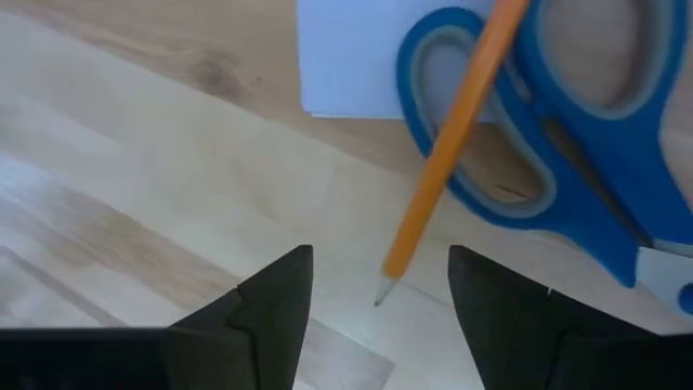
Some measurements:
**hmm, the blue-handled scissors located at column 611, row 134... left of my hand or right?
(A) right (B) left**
(A)

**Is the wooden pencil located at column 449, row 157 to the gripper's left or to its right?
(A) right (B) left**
(A)

